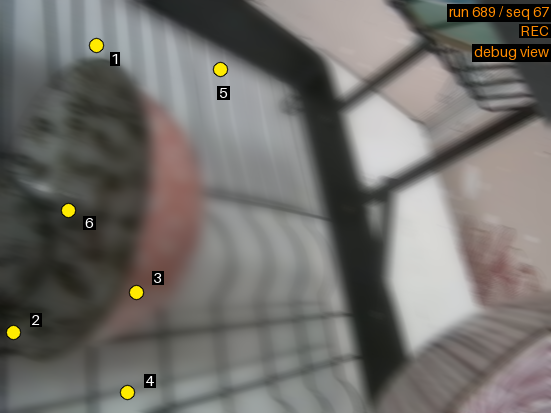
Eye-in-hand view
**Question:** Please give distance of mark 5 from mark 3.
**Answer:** 261 millimeters.

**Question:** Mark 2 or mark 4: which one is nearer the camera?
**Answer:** Mark 2.

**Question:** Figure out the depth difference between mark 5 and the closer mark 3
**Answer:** 218 millimeters.

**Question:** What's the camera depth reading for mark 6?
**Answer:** 228 millimeters.

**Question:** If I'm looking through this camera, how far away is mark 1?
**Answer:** 293 millimeters.

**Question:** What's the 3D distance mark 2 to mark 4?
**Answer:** 66 millimeters.

